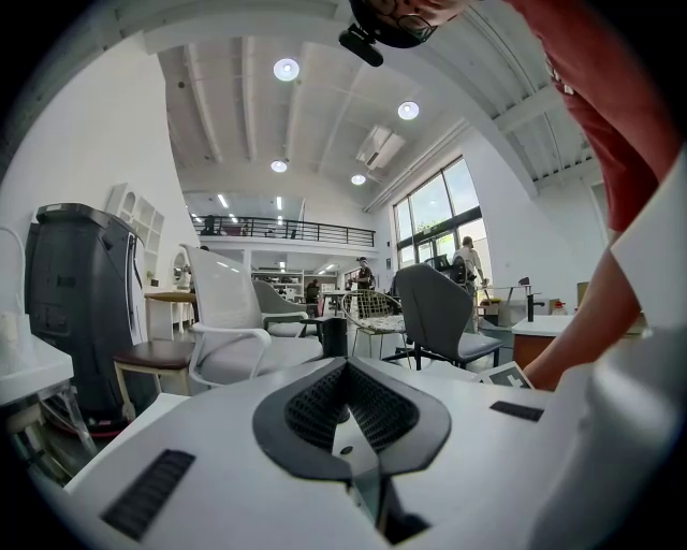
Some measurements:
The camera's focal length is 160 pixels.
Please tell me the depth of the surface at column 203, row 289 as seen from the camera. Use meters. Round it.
0.49 m.
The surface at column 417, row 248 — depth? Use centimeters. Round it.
494 cm.
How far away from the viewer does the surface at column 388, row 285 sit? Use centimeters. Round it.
600 cm.
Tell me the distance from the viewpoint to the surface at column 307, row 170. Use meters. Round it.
5.27 m.
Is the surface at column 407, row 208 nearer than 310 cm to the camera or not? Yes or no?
No.
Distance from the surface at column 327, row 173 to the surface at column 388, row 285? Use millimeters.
4766 mm.
